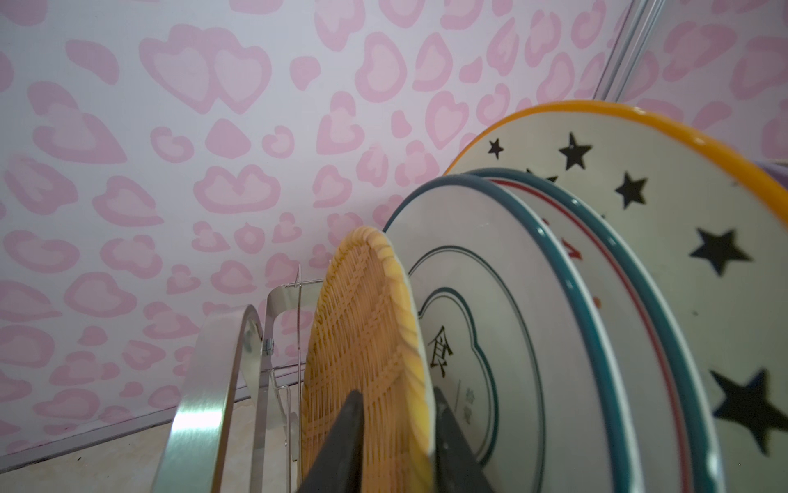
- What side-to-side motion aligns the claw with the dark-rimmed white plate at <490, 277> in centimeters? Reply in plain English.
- My estimate is 4.0 cm right.
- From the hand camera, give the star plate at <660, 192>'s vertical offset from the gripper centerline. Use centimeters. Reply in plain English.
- About 6.3 cm up.
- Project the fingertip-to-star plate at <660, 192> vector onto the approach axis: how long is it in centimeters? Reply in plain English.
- Approximately 2.7 cm.
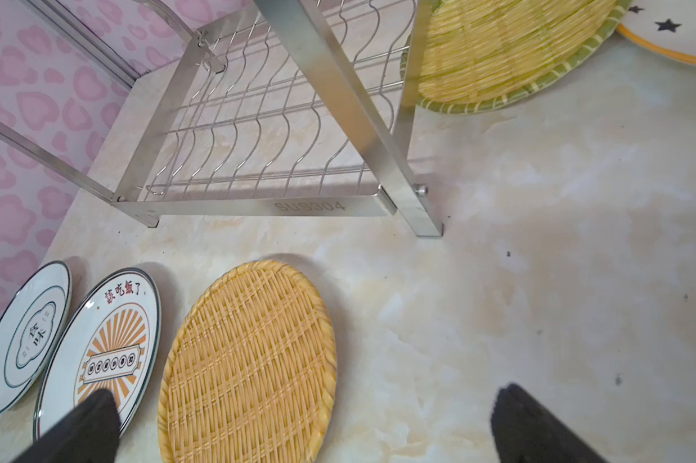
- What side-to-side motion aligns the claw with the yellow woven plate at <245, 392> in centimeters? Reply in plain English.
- My estimate is 4.8 cm left.
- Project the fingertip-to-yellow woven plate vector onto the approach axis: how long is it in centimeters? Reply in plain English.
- Approximately 14.5 cm.
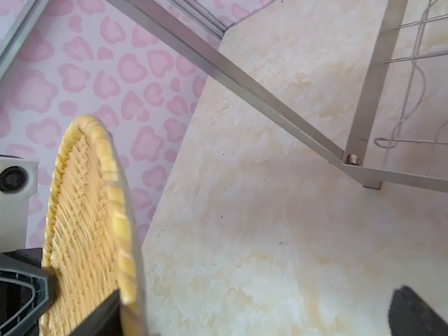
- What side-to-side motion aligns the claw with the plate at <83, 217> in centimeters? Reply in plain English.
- My estimate is 10.1 cm left.
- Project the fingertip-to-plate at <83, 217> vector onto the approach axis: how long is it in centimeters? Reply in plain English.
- Approximately 7.2 cm.
